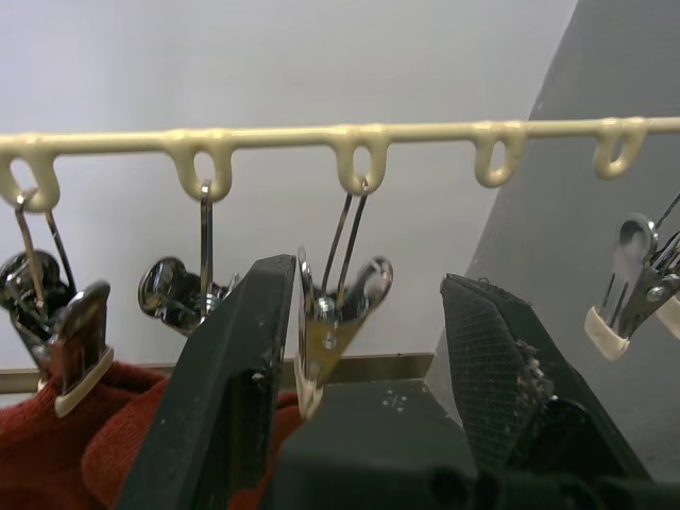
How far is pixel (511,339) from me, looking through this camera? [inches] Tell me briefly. Somewhere near 2.8 inches.
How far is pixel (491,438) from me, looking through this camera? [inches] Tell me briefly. Somewhere near 2.9 inches.
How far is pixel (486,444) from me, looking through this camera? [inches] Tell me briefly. Somewhere near 2.9 inches.
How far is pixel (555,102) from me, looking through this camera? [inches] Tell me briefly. Somewhere near 30.4 inches.
